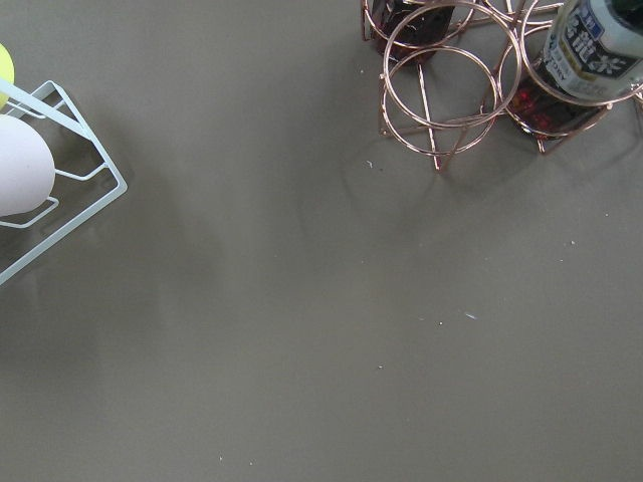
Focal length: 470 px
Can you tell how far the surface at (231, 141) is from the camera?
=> ~429 millimeters
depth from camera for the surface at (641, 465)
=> ~367 millimeters
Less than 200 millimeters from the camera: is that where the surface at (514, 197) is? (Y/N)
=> N
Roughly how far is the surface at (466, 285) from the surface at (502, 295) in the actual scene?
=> ~30 millimeters
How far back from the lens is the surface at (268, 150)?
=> ~425 millimeters
